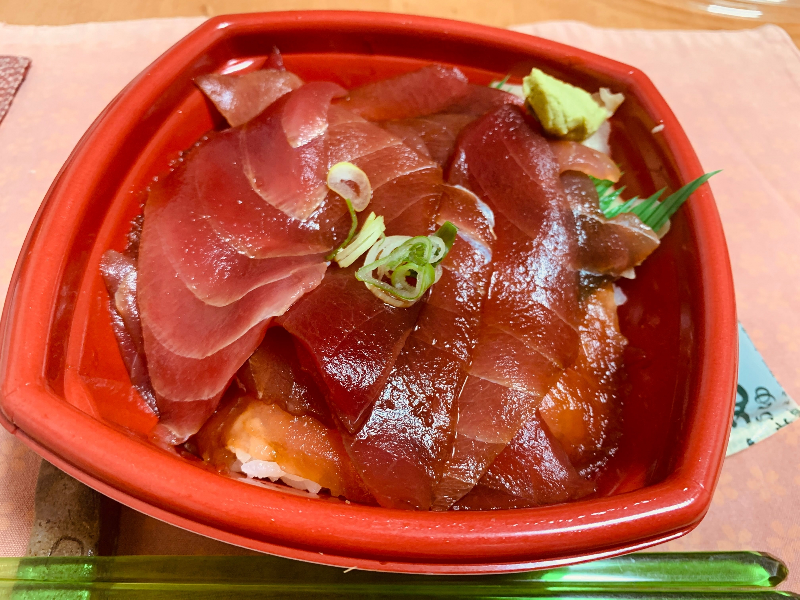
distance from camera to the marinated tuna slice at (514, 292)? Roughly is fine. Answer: approx. 14 cm
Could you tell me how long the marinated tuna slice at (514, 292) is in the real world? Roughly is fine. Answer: approx. 10 cm
